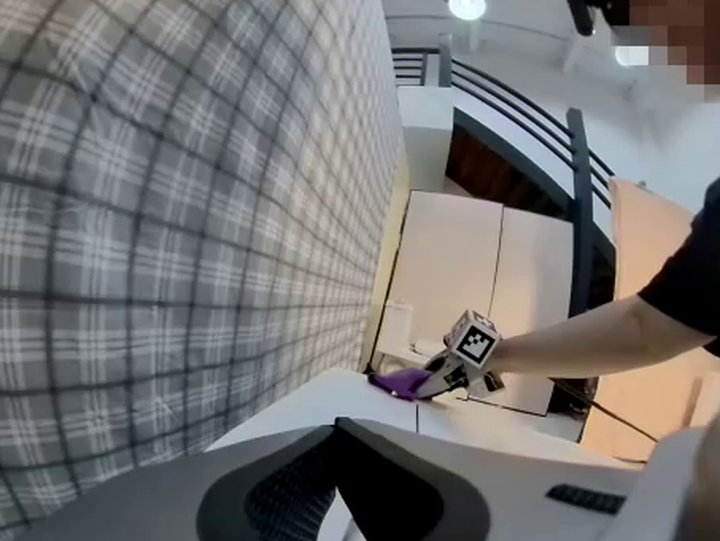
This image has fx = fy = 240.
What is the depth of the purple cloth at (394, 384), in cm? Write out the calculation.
Actual size ≈ 9.8 cm
Opposite edges: (372, 384), (421, 384)
Size in the image = 421 - 372 = 49 px
Depth = focal length · actual size / size in the image = 240 · 9.8 / 49 = 48.0 cm
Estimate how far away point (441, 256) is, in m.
1.982
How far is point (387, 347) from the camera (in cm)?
148.5
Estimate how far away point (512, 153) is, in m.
1.973
